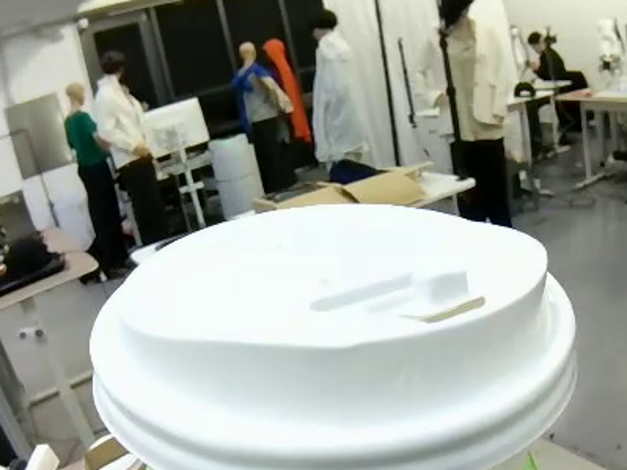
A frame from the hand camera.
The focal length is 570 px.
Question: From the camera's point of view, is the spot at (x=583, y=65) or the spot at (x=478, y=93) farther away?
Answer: The spot at (x=583, y=65).

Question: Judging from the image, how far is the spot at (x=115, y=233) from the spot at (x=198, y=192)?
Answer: 3.4 feet.

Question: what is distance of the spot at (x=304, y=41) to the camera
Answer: 23.4 feet.

